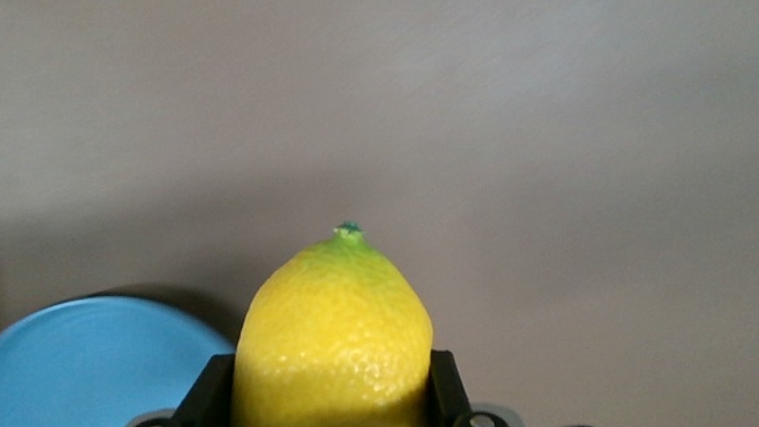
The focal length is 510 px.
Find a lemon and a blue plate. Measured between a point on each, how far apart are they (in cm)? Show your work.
Lemon: at (337, 329), depth ≈ 13.1 cm
Blue plate: at (87, 365), depth ≈ 32.6 cm
Difference in the image plane ≈ 18.9 cm
Depth difference = 32.6 - 13.1 = 19.5 cm
Straight-line distance = √(difference in the image plane² + depth difference²) = √(18.9² + 19.5²) = 27.2 cm
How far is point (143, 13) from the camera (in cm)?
30.8
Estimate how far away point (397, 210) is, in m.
0.327
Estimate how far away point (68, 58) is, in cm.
31.0
